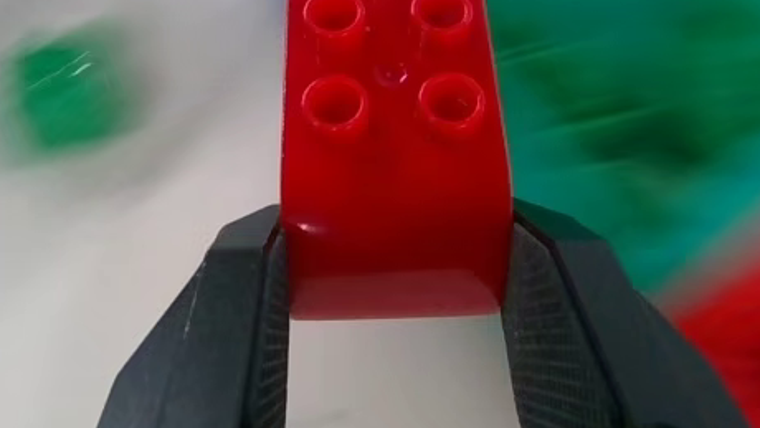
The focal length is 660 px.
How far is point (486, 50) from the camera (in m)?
0.097
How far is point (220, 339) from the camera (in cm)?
6.4
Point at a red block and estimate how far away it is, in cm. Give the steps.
Position in the image: (395, 141)
Endpoints: (281, 145), (506, 140)
Apparent size = √((506 − 281)² + (145 − 140)²) = 225 px
Actual size ≈ 3.1 cm
Depth = focal length × actual size ÷ apparent size = 660 × 3.1 ÷ 225 = 9.1 cm
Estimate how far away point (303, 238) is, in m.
0.086
